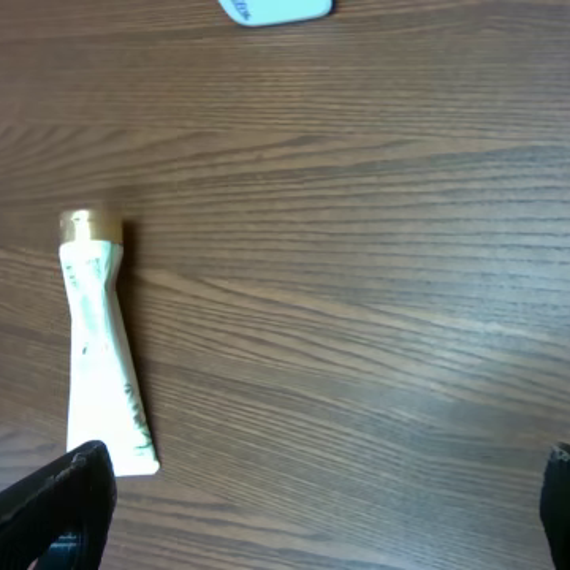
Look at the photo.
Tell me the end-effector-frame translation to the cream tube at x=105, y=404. Left by 17.0 centimeters; down by 17.6 centimeters; forward by 24.5 centimeters.
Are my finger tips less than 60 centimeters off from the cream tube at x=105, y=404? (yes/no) Yes.
